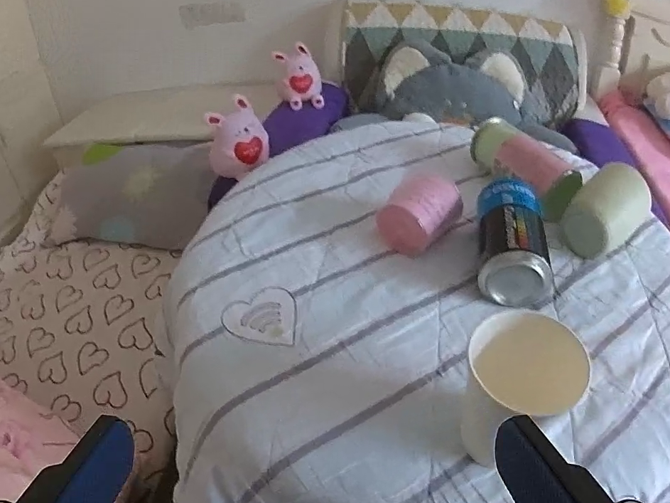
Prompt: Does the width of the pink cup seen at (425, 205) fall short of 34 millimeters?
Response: no

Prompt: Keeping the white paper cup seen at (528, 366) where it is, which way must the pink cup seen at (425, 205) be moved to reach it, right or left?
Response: right

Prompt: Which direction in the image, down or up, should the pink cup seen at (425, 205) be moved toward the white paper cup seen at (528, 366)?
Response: down

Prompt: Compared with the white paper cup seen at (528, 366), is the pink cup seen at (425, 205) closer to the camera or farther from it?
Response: farther

